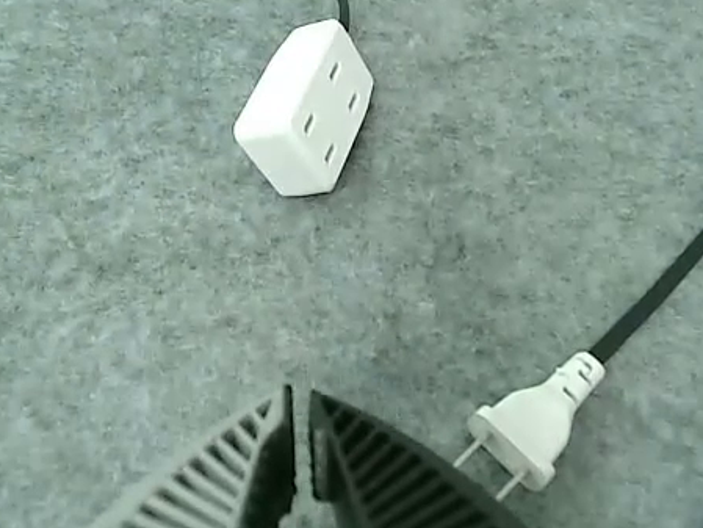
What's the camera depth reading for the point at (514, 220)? The point at (514, 220) appears at a camera distance of 206 millimetres.
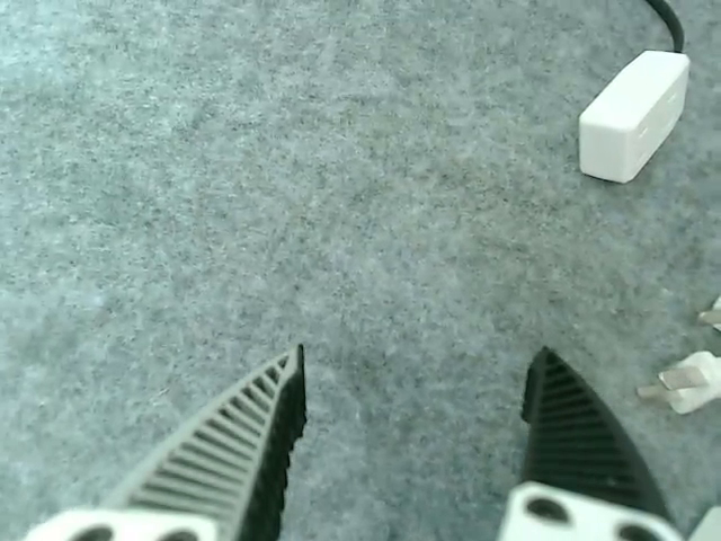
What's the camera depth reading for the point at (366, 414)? The point at (366, 414) appears at a camera distance of 163 millimetres.
